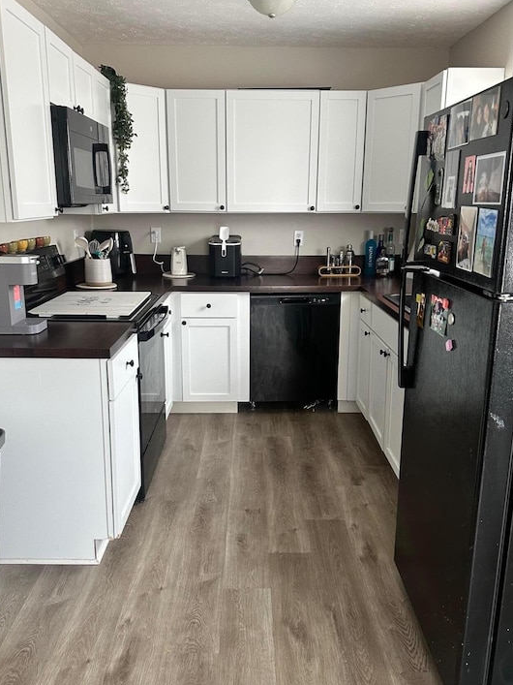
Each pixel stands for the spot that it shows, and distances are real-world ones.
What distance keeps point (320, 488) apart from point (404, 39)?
2.91m

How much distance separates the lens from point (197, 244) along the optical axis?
14.5 feet

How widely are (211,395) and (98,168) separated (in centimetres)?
162

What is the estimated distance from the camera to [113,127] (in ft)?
12.3

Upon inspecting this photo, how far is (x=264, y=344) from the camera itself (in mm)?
3975

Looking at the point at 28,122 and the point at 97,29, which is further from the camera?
the point at 97,29

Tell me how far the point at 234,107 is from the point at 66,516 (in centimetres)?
279

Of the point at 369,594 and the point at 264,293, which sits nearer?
the point at 369,594

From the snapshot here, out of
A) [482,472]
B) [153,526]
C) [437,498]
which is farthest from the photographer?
[153,526]

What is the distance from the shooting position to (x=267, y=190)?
4.07 meters

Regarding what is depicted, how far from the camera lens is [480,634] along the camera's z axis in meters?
1.62

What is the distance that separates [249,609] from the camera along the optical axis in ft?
7.05

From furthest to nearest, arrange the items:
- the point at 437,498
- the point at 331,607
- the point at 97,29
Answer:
the point at 97,29, the point at 331,607, the point at 437,498

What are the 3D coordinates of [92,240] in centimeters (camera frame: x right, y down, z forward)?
(-107, -66, 392)

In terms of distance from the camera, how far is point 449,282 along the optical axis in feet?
5.69

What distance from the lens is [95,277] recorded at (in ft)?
11.7

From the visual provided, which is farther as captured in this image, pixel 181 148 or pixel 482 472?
pixel 181 148

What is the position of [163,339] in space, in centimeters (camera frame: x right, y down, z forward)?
(-54, -2, 347)

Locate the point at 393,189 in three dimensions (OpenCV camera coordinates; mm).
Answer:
(887, -990, 3931)

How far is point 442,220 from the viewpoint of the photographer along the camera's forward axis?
1774mm

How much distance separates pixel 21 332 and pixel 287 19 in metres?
2.45

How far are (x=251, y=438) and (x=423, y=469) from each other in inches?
72.4

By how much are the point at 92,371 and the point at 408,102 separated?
2.67 meters
